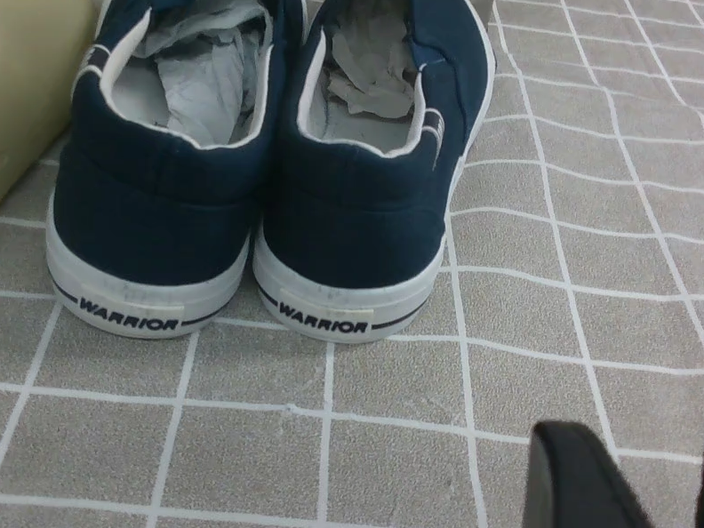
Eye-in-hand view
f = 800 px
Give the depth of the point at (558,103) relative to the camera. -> 43.8 centimetres
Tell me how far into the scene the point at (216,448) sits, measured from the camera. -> 24.9 centimetres
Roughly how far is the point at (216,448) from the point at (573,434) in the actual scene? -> 15.9 centimetres
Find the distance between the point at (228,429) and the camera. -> 25.5 centimetres
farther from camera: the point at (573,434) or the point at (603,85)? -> The point at (603,85)
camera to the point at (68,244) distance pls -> 26.0 centimetres
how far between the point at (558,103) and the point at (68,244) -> 28.0 centimetres
